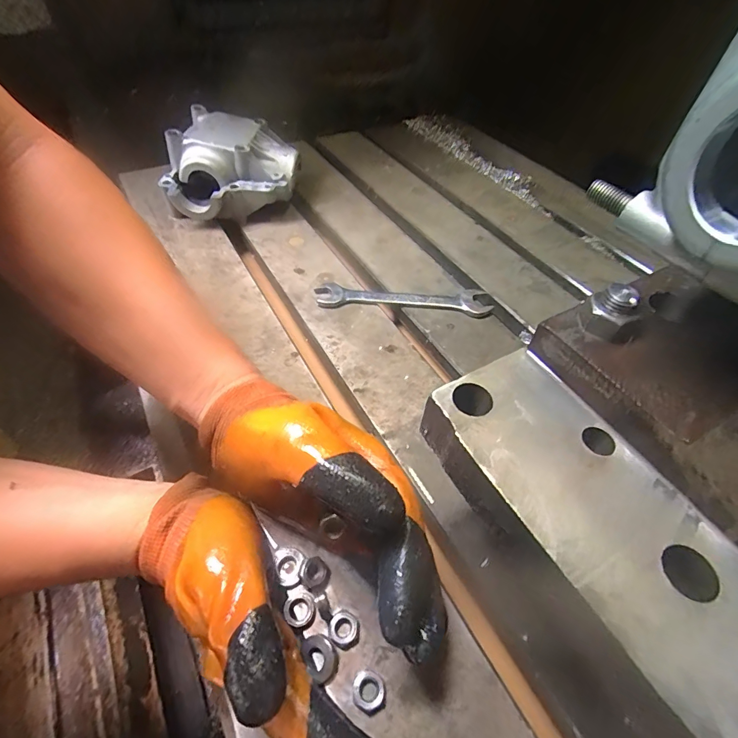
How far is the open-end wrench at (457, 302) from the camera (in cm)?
41.8
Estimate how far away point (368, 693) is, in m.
0.21
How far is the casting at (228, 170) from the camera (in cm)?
50.9
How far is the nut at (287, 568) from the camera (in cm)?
25.3
